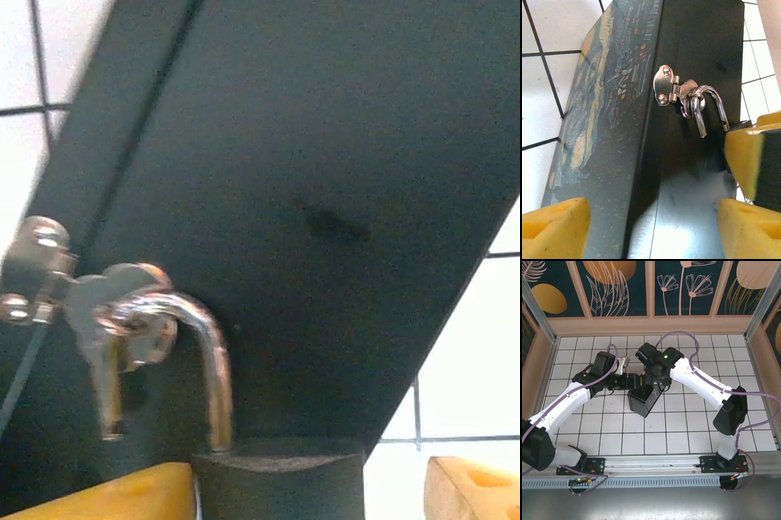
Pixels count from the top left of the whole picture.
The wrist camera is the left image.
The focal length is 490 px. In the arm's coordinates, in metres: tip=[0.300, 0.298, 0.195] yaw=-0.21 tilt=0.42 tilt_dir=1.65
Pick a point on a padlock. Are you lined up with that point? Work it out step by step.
Padlock: pixel (283, 516)
Where the gripper would land: (307, 486)
Error right in the picture: about -0.003 m
Error up in the picture: about -0.001 m
Picture right, in the arm's axes = (cos(yaw), sin(yaw)) = (cos(-0.21), sin(-0.21)) = (0.978, -0.208)
Picture up, in the arm's axes = (-sin(yaw), cos(yaw)) = (0.208, 0.978)
Move = error right * picture right + error up * picture up = -0.003 * (0.978, -0.208) + (-0.001) * (0.208, 0.978) = (-0.003, 0.000) m
New position = tip + move = (0.300, 0.298) + (-0.003, 0.000) = (0.297, 0.298) m
Distance to move = sqrt((-0.003)^2 + 0.000^2) = 0.003 m
Lined up (within 0.02 m)? 0.003 < 0.02, so yes
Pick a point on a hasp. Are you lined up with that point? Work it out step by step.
Hasp: pixel (48, 280)
Where the gripper would land: (307, 486)
Error right in the picture: about -0.052 m
Error up in the picture: about 0.040 m
Picture right, in the arm's axes = (cos(yaw), sin(yaw)) = (cos(-0.21), sin(-0.21)) = (0.978, -0.208)
Picture up, in the arm's axes = (-sin(yaw), cos(yaw)) = (0.208, 0.978)
Move = error right * picture right + error up * picture up = -0.052 * (0.978, -0.208) + 0.040 * (0.208, 0.978) = (-0.043, 0.050) m
New position = tip + move = (0.300, 0.298) + (-0.043, 0.050) = (0.257, 0.348) m
Distance to move = sqrt((-0.043)^2 + 0.050^2) = 0.066 m
Lined up (within 0.02 m)? 0.066 >= 0.02, so no
